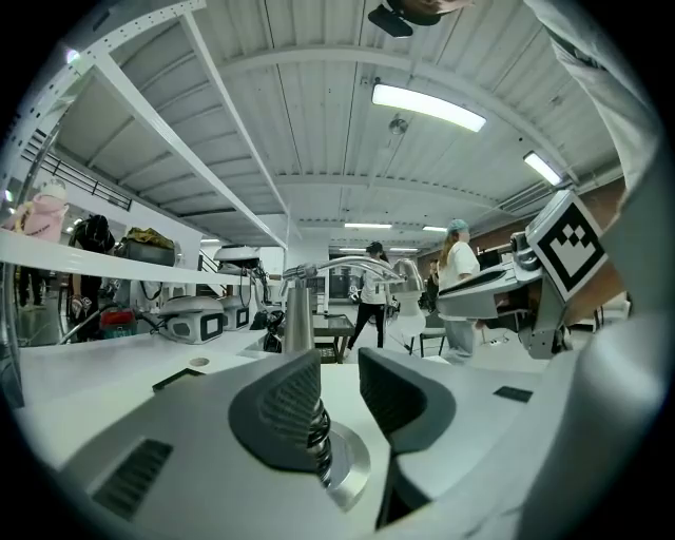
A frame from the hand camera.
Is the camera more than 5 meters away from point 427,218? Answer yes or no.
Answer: no
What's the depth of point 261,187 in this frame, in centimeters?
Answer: approximately 123.7 centimeters
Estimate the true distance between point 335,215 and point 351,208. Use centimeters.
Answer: approximately 55.9 centimeters
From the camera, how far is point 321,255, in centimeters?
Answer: approximately 486.6 centimeters
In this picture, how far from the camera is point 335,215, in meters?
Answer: approximately 4.045 meters
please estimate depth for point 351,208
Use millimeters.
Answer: approximately 3632 millimeters
